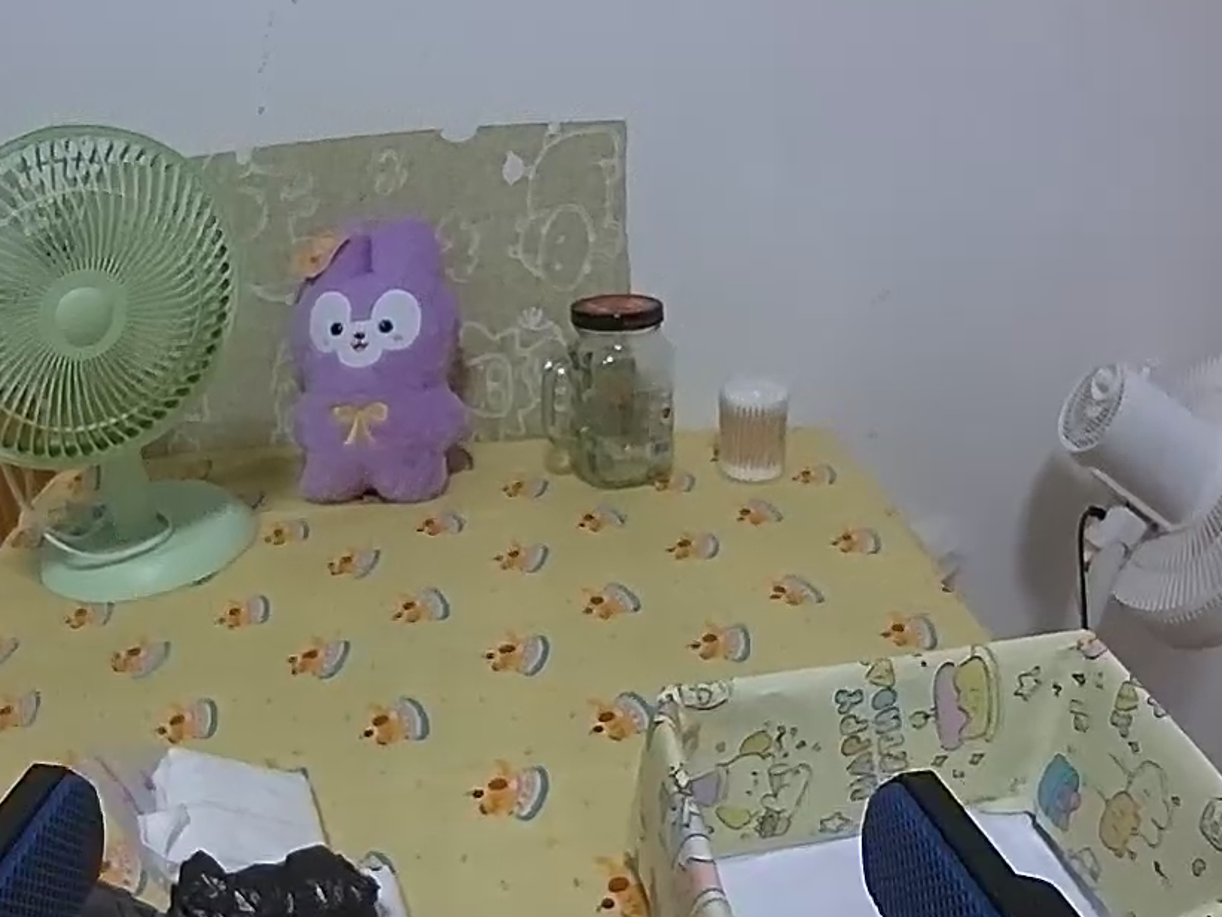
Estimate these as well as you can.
Prompt: If a laser pointer held at the dark lid put its dot on the white fan, in which direction across the image was it shining, right or left?
Response: Right.

Prompt: Suppose the purple plush gets towed away from the white fan. Which side of the purple plush is at the back, left or right?
Response: Right.

Prompt: Excluding the object nearer the left edge of the view, which one remains, the purple plush or the dark lid?
Response: The dark lid.

